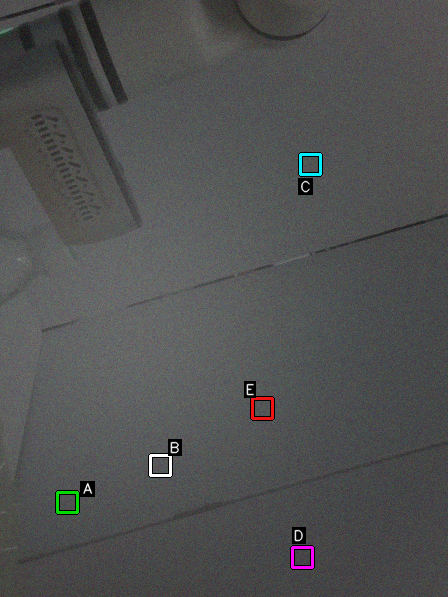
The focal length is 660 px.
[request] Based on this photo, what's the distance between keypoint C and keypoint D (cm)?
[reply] Around 54.0 cm.
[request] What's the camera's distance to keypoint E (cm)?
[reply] Around 71.4 cm.
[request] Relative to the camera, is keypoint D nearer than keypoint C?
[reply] Yep.
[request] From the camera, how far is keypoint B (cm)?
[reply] Around 67.9 cm.
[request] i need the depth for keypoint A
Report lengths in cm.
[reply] Around 66.6 cm.
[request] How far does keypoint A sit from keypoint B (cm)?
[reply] Around 9.8 cm.
